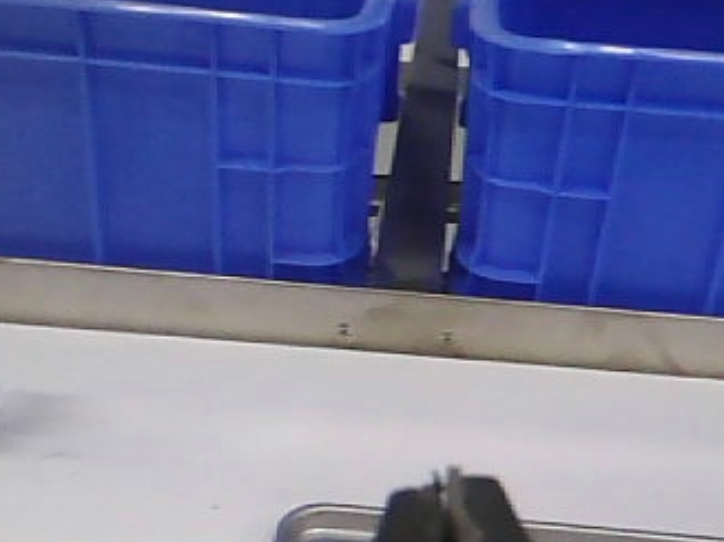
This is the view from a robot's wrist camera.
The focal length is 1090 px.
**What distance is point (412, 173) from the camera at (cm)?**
71.2 cm

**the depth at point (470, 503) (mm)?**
107 mm

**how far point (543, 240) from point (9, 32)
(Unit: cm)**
28.5 cm

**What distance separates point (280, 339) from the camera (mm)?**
605 mm

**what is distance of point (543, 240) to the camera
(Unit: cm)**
57.1 cm

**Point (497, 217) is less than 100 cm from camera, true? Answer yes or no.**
yes

